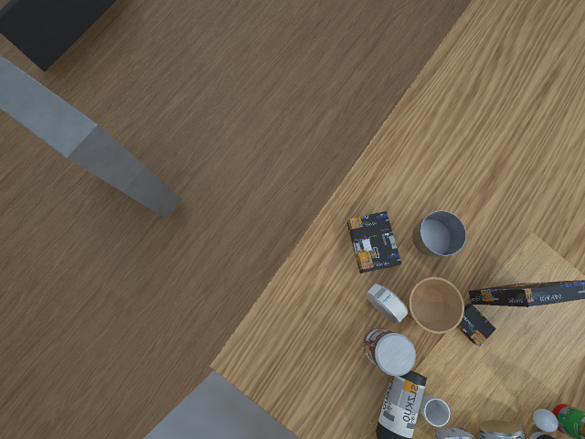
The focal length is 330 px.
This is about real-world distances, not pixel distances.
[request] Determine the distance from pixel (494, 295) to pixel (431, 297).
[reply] 12.4 cm
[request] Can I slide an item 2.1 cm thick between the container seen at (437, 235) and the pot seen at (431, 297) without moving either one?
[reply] Yep
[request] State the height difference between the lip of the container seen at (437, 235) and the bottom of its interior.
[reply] 5.9 cm
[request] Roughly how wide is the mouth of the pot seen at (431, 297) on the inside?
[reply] 10.2 cm
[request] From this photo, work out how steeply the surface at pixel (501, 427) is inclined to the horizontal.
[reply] 90°
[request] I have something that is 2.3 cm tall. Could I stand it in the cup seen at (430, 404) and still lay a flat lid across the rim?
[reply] Yep
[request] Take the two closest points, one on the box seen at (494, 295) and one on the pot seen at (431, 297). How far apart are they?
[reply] 4.3 cm
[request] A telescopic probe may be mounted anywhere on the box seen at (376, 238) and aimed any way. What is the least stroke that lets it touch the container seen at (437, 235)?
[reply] 4.7 cm
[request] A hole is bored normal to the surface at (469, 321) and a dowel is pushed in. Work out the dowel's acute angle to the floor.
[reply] 90°
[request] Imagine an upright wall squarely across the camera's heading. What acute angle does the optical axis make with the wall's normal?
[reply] 77°
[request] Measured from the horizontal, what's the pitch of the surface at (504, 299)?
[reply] 90°
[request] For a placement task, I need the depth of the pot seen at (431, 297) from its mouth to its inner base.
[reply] 5.1 cm
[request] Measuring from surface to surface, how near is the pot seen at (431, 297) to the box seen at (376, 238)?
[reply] 4.8 cm
